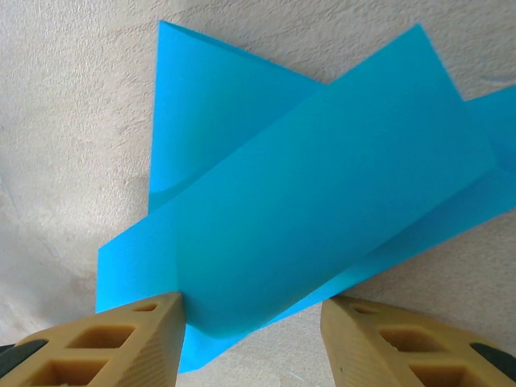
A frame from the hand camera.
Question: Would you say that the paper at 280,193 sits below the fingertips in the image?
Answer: no

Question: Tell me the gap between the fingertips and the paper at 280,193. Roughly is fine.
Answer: 0.04 m

